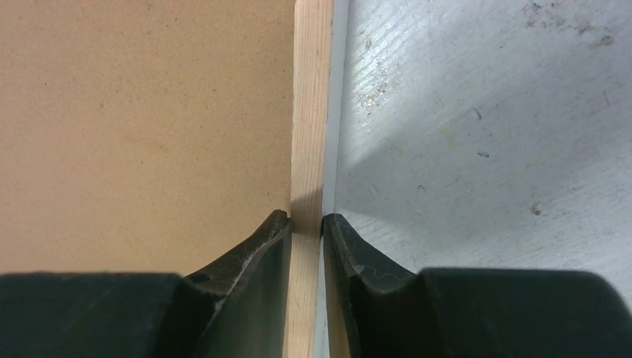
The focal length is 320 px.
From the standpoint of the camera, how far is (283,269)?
0.425 ft

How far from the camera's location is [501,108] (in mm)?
122

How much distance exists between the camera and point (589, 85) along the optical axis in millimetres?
111

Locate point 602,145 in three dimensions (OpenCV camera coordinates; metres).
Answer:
(0.104, -0.012, 0.115)

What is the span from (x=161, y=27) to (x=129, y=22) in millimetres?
19

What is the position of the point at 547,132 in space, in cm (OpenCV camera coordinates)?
(8.7, -1.7, 12.0)

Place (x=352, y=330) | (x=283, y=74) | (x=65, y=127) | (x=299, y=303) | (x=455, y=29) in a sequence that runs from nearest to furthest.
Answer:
(x=352, y=330) < (x=455, y=29) < (x=283, y=74) < (x=299, y=303) < (x=65, y=127)

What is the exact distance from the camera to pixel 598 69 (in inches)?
4.27

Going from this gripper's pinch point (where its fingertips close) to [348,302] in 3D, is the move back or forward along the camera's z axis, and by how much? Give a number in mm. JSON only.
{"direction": "back", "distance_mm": 71}

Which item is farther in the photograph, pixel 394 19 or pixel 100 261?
pixel 100 261

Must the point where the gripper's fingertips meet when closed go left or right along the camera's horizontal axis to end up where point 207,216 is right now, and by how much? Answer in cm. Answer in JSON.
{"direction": "left", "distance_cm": 5.6}

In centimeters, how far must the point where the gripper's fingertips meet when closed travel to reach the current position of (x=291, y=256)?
2.1

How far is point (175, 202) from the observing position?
0.602 feet

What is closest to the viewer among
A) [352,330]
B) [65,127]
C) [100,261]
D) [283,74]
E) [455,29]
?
[352,330]

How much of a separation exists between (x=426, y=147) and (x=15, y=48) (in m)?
0.232

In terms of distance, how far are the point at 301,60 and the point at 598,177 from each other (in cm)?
12.1

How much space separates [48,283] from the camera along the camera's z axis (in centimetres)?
3.2

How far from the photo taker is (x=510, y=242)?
13.8cm

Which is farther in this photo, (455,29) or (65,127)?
(65,127)

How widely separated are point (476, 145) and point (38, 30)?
230 millimetres

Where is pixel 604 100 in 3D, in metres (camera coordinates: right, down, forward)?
(0.101, -0.027, 0.111)

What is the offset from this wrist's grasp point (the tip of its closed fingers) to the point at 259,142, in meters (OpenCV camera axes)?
(-0.023, -0.036, 0.004)

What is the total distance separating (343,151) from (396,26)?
0.183ft

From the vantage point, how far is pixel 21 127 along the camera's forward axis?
20.4 centimetres

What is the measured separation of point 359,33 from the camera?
130 mm

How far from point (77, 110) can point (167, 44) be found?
0.259ft
